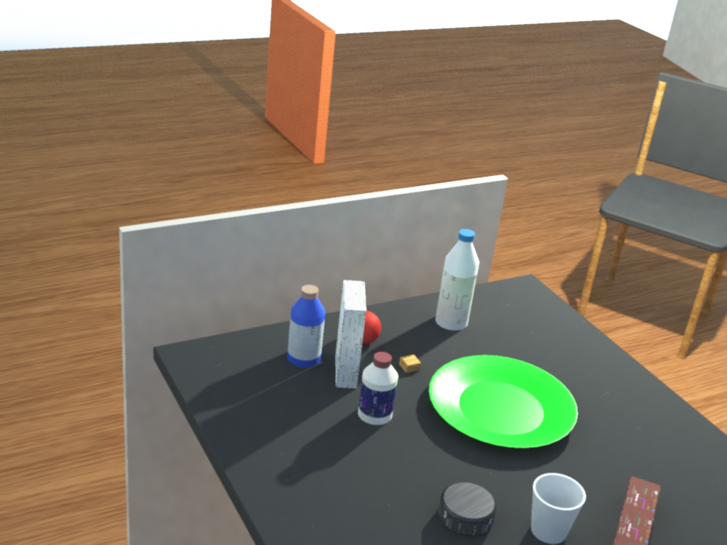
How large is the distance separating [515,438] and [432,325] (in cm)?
36.3

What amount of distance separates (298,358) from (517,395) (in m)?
0.402

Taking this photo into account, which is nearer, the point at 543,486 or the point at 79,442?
the point at 543,486

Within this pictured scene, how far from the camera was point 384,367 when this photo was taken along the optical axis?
64.18 inches

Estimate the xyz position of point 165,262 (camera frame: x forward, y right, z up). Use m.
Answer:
(1.911, -0.386, 0.020)

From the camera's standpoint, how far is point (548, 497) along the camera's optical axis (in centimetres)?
150.0

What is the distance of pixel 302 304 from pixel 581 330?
612 mm

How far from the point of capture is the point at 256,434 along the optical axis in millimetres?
1618

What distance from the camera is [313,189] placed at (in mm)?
4339

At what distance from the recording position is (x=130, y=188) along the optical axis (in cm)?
416.9

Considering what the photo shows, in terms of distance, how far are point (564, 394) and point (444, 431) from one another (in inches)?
9.70

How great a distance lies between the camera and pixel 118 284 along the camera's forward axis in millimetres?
3505

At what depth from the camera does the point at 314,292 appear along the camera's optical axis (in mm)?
1738

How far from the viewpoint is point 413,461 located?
62.97 inches

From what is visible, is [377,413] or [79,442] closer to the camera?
[377,413]

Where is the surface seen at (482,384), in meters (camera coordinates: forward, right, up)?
(1.795, 0.217, -0.206)

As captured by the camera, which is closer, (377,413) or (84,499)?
(377,413)
